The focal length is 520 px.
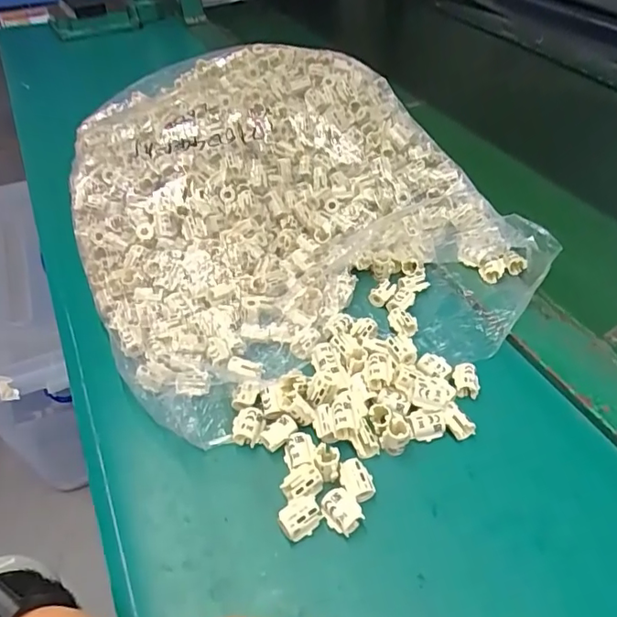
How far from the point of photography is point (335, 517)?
29.0cm

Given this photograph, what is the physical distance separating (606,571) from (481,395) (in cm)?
12.1

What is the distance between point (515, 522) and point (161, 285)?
288mm

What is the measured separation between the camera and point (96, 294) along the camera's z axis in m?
0.413

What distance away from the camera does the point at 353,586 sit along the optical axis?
0.274 metres

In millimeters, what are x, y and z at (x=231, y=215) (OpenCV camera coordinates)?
(-67, -80, 451)

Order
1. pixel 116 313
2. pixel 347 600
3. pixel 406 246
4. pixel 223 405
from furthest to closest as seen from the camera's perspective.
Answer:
1. pixel 406 246
2. pixel 116 313
3. pixel 223 405
4. pixel 347 600

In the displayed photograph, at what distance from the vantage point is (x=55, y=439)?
1.049 meters

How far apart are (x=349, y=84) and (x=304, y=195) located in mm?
147

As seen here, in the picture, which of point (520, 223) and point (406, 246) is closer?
point (520, 223)

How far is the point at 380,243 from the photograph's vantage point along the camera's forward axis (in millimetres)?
448

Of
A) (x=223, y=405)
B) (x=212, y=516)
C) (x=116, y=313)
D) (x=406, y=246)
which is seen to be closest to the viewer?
(x=212, y=516)

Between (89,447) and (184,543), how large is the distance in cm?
9.5

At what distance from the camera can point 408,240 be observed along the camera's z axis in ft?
1.504

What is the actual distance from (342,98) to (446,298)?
0.239 metres

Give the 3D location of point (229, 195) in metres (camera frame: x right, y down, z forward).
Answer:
(-0.070, -0.099, 0.459)

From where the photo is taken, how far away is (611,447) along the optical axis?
0.326 meters

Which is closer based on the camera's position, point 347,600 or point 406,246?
point 347,600

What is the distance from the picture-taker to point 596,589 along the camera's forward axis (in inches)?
10.63

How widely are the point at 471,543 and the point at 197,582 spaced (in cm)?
15.0

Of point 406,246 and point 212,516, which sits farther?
point 406,246

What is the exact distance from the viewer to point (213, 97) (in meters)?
0.516

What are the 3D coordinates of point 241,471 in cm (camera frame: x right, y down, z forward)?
(-4.1, 10.0, 31.9)
